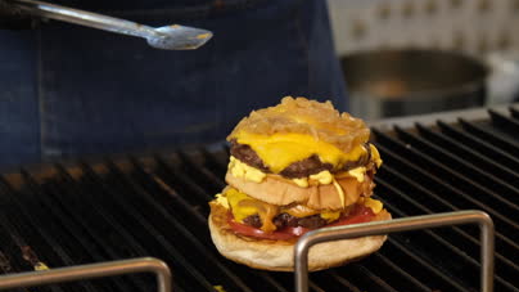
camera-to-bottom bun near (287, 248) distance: 866 mm
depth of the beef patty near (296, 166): 857 mm
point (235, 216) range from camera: 893 mm
